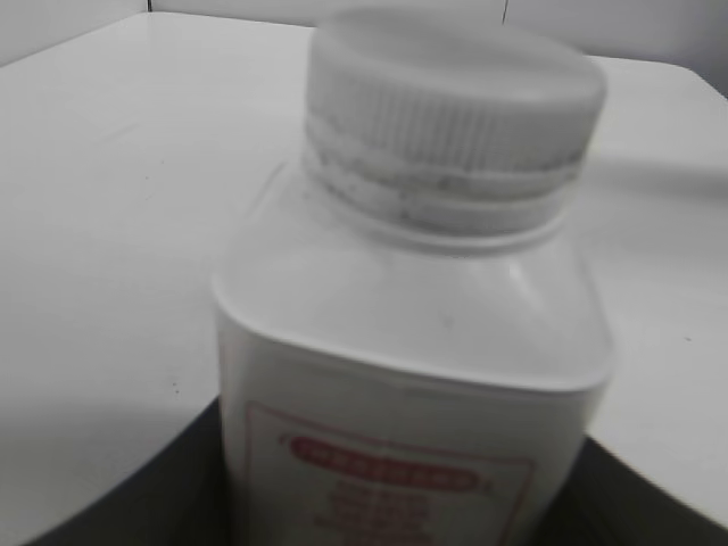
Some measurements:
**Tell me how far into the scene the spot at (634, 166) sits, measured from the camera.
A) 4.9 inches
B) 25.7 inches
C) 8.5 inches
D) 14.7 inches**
D) 14.7 inches

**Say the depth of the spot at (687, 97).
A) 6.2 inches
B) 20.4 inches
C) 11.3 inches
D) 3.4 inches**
B) 20.4 inches

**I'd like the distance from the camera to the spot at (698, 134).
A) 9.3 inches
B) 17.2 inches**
B) 17.2 inches

